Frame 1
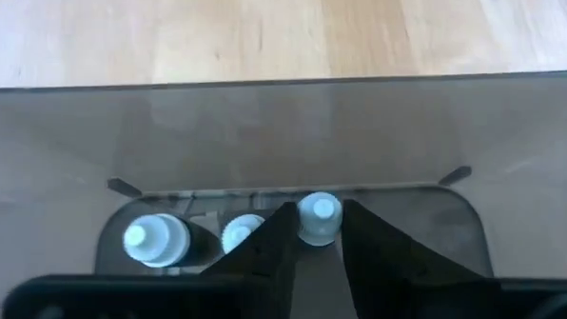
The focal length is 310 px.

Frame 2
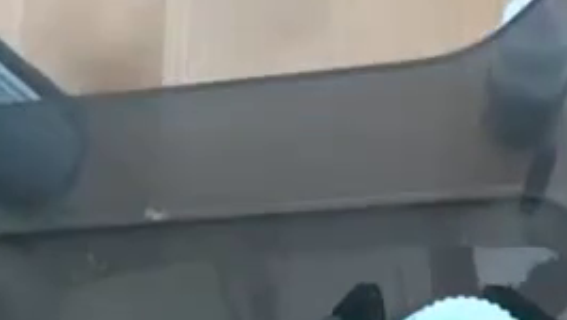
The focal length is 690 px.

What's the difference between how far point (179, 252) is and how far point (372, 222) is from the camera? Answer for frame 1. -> 2.2 cm
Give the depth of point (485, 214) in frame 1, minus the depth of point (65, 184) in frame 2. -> -3.1 cm
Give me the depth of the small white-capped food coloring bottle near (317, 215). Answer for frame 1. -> 9.8 cm
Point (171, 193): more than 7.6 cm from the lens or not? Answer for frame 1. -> Yes
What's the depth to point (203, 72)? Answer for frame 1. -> 16.9 cm
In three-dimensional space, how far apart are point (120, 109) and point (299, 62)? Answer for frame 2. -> 6.5 cm
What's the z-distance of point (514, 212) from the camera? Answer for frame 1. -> 14.2 cm
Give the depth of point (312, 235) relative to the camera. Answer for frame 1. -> 10.3 cm
